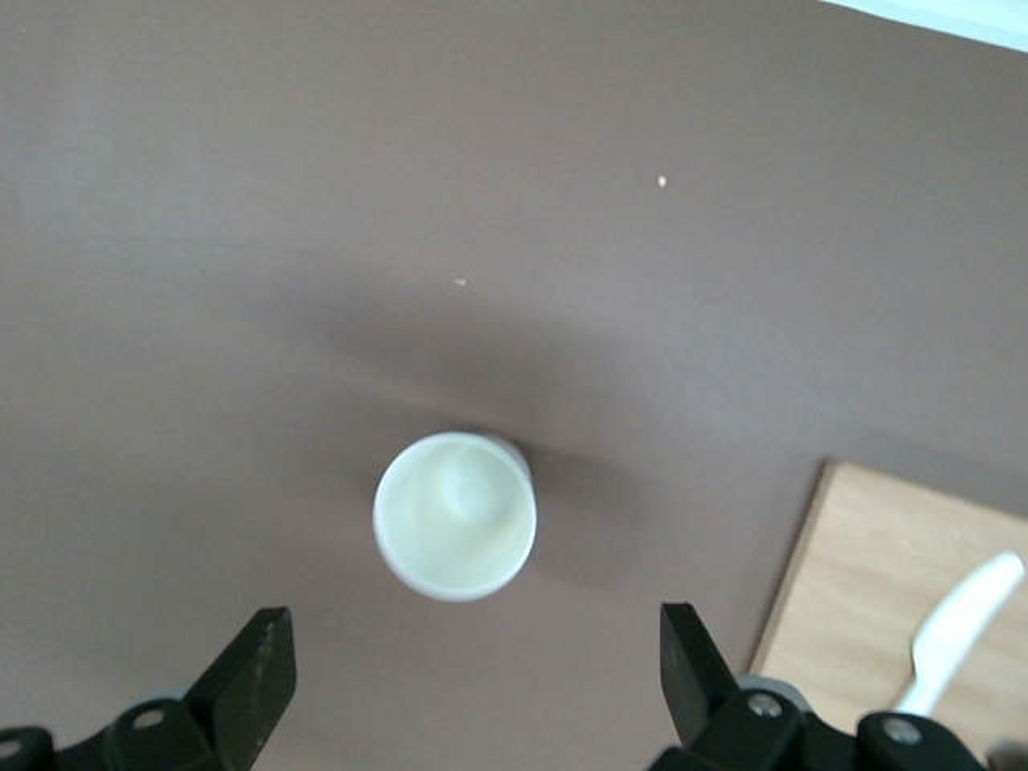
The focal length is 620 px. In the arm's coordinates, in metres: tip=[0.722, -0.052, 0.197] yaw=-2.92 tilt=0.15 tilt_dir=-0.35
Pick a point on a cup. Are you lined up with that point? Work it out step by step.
Cup: pixel (455, 498)
Spot straight below the gripper: (526, 505)
Offset right in the image ≈ -0.049 m
Offset up in the image ≈ -0.011 m
Image right, in the arm's axes = (cos(yaw), sin(yaw)) = (cos(-2.92), sin(-2.92)) = (-0.976, -0.220)
Image up, in the arm's axes = (-sin(yaw), cos(yaw)) = (0.220, -0.976)
Move = offset right × image right + offset up × image up = -0.049 × (-0.976, -0.220) + (-0.011) × (0.220, -0.976) = (0.045, 0.022) m
Target = tip + move = (0.722, -0.052) + (0.045, 0.022) = (0.767, -0.030) m
Distance to move = √(0.045² + 0.022²) = 0.050 m
Lined up (within 0.02 m)? 0.050 ≥ 0.02, so no
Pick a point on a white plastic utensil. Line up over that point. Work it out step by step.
White plastic utensil: pixel (948, 635)
Spot straight below the gripper: (526, 505)
Offset right in the image ≈ 0.219 m
Offset up in the image ≈ -0.081 m
Image right, in the arm's axes = (cos(yaw), sin(yaw)) = (cos(-2.92), sin(-2.92)) = (-0.976, -0.220)
Image up, in the arm's axes = (-sin(yaw), cos(yaw)) = (0.220, -0.976)
Move = offset right × image right + offset up × image up = 0.219 × (-0.976, -0.220) + (-0.081) × (0.220, -0.976) = (-0.232, 0.031) m
Target = tip + move = (0.722, -0.052) + (-0.232, 0.031) = (0.490, -0.021) m
Distance to move = √((-0.232)² + 0.031²) = 0.234 m
Lined up already (within 0.02 m)? 0.234 ≥ 0.02, so no
